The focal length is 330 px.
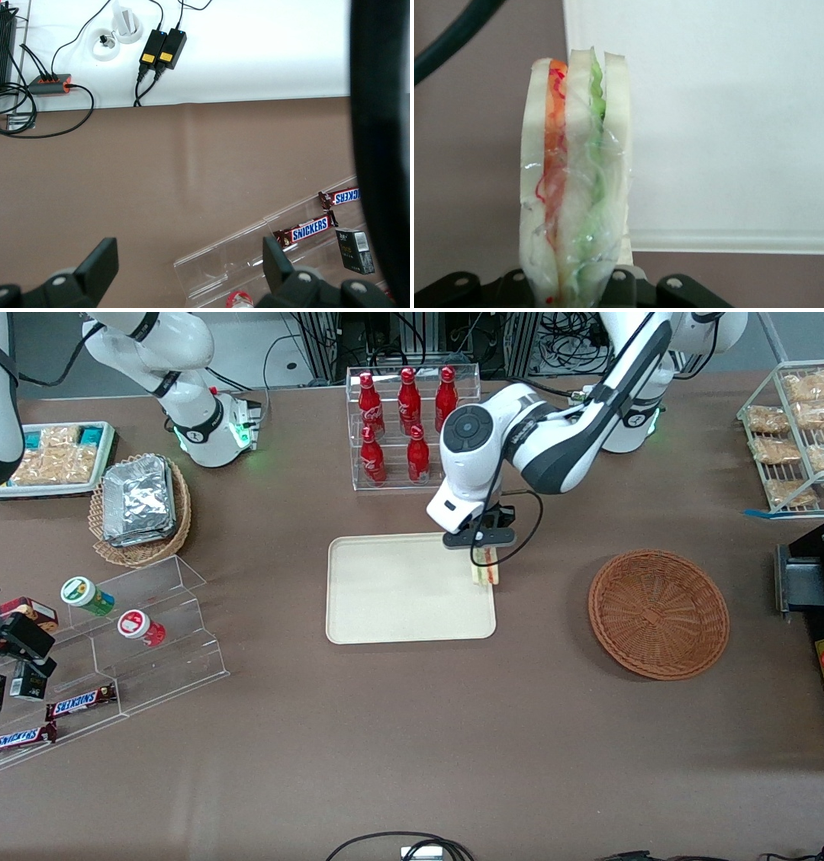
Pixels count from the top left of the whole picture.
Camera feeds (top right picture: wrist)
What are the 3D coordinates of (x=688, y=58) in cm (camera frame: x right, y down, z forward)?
(5.9, -8.2, 28.1)

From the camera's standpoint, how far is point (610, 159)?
0.383 ft

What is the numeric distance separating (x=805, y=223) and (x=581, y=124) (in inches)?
10.78

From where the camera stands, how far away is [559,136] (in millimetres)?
118

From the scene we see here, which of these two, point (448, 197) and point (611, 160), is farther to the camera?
point (448, 197)

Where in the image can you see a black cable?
[444, 40]

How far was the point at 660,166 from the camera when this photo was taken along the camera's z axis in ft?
1.004

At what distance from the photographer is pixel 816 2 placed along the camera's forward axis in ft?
0.856

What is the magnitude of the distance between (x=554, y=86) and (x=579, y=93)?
0.012 metres

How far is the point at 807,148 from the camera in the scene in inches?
11.40

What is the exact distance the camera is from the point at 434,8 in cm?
29.5

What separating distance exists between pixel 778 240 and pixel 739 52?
0.178 m

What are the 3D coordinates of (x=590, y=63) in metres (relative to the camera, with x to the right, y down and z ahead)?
(-0.012, -0.037, 0.132)

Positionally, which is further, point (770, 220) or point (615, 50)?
point (770, 220)

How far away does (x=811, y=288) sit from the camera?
0.325m

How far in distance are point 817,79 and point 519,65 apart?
0.260 metres

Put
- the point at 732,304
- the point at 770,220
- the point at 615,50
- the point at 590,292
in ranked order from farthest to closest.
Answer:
the point at 732,304, the point at 770,220, the point at 615,50, the point at 590,292

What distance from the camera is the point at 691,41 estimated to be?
0.277 meters
